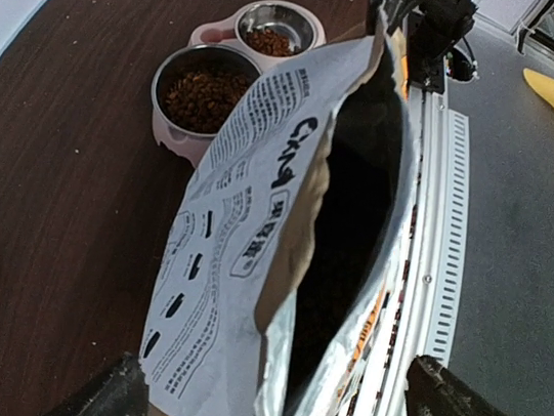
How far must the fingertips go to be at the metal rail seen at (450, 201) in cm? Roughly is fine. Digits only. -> 43
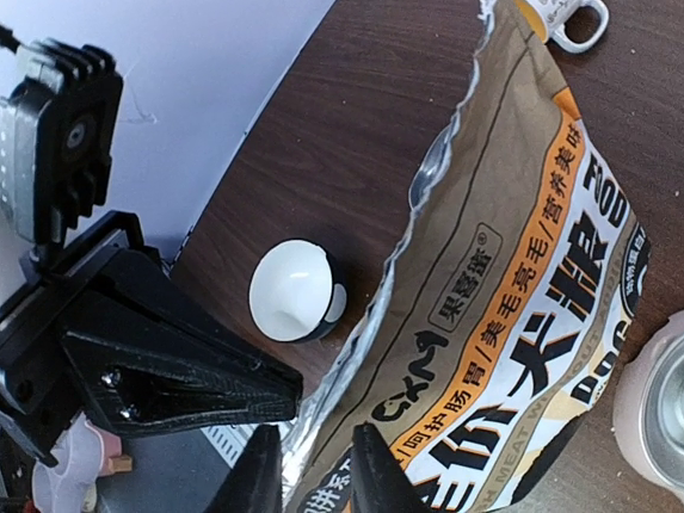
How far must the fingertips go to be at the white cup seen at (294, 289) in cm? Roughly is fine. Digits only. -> 38
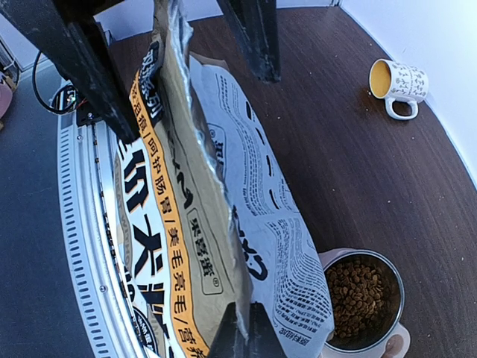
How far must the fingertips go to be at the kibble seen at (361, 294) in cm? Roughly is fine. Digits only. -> 25
